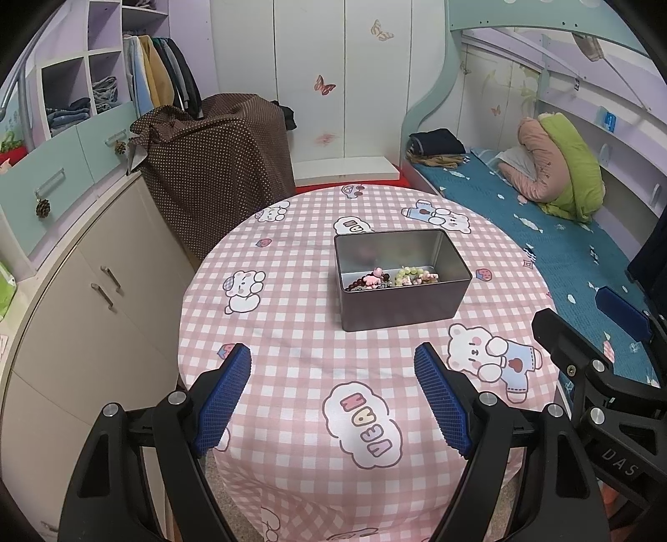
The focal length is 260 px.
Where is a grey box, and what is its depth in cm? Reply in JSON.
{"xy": [432, 251], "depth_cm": 32.9}
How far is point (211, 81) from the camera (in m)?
1.021
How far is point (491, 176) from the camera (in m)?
1.290
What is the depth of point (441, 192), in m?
1.152
